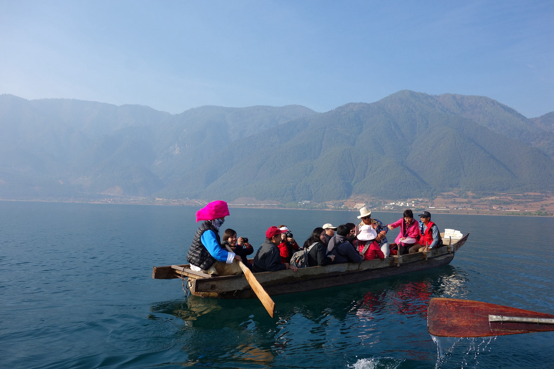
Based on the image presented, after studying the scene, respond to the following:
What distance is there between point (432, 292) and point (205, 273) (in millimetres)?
8401

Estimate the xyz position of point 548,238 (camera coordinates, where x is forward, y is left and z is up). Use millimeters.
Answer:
(38562, -30773, -6118)

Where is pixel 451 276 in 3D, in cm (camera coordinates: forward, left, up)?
(1559, -799, -420)

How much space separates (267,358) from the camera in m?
6.87

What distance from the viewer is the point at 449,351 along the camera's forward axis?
24.4 feet

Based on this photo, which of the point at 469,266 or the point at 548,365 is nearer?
the point at 548,365

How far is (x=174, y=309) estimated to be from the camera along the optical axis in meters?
9.75

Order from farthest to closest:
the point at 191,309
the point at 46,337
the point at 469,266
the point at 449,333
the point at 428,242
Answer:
the point at 469,266 → the point at 428,242 → the point at 191,309 → the point at 46,337 → the point at 449,333

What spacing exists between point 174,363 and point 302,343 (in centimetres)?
280

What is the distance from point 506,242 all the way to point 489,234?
373 inches

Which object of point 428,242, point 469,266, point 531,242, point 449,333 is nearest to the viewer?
point 449,333

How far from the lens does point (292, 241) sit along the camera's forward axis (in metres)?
11.6

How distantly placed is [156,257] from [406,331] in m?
16.0

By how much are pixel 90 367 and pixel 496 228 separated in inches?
2377

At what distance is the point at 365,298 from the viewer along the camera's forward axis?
11344 mm

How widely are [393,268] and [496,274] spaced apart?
6.90 metres

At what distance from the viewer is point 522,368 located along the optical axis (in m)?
6.79

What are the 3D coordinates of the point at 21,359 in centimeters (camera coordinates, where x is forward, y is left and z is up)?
(659, 495, -340)

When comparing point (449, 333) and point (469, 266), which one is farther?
point (469, 266)

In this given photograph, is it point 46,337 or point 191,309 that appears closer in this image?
point 46,337

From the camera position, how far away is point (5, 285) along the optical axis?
1262 centimetres

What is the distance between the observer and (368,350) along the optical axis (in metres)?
7.39

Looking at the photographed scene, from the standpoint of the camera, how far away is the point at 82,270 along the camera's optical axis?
52.0 feet
